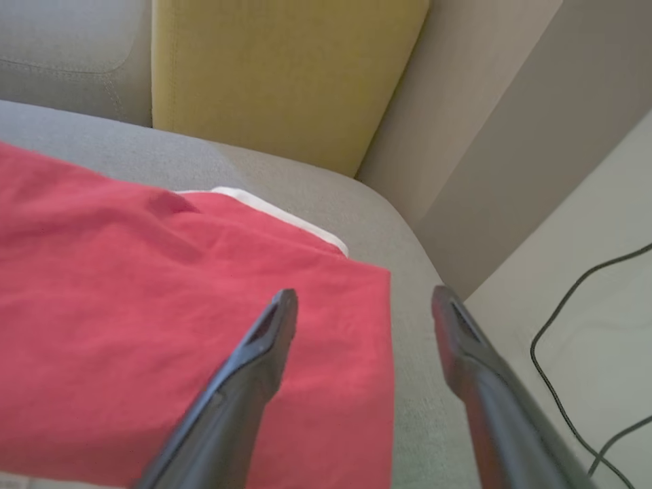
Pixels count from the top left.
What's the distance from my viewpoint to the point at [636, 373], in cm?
The point at [636, 373] sits about 37.9 cm away.

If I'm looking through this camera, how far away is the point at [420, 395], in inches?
About 8.5 in.

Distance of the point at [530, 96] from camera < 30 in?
Yes

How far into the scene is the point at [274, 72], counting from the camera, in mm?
Maybe 424 mm.

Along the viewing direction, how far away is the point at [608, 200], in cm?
Maybe 43.8 cm.

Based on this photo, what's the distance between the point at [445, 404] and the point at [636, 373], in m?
0.366 m

